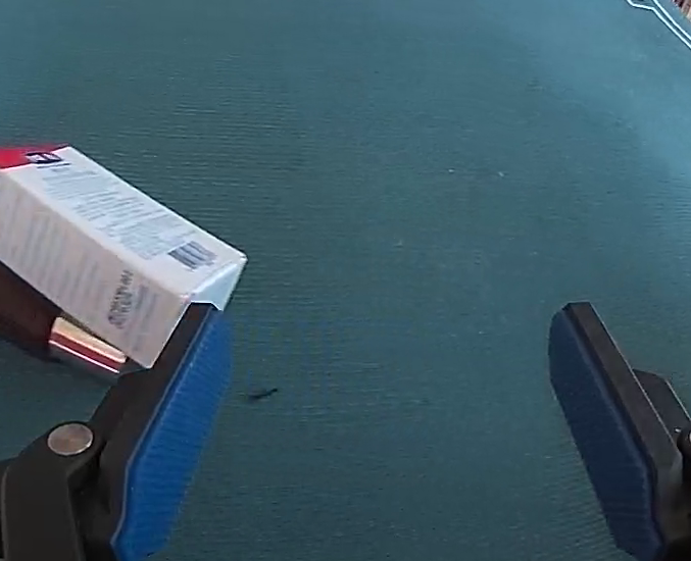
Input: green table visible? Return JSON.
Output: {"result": true}
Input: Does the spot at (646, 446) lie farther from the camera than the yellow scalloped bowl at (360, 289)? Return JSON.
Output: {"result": null}
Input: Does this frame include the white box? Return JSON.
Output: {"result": true}
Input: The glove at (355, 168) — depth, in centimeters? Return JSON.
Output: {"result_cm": null}
